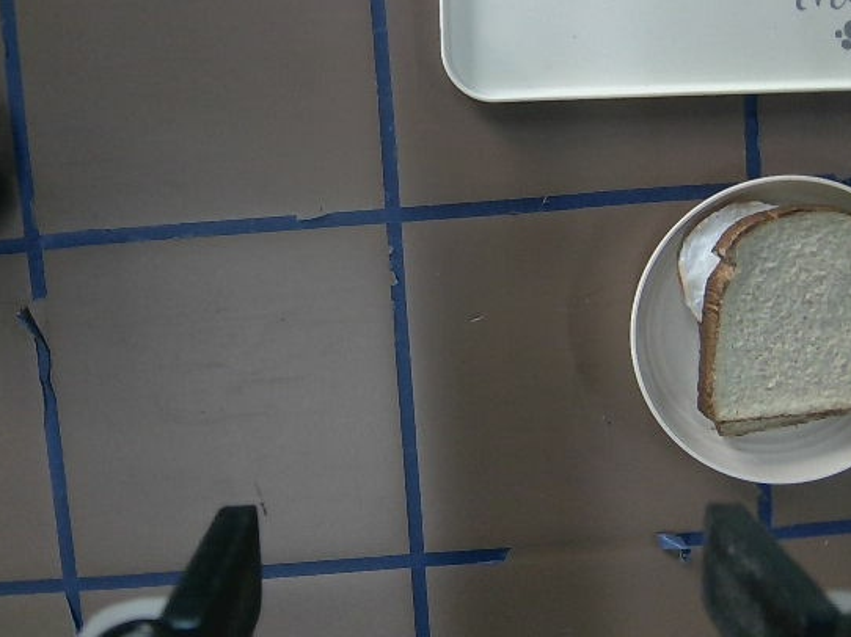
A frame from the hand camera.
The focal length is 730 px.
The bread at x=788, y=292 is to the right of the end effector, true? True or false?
True
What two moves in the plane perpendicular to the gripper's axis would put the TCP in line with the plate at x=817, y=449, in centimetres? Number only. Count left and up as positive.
[-25.0, -10.3]
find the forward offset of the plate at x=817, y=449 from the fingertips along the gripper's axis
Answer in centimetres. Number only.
31.6
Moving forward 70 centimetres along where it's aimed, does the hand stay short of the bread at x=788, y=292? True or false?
False
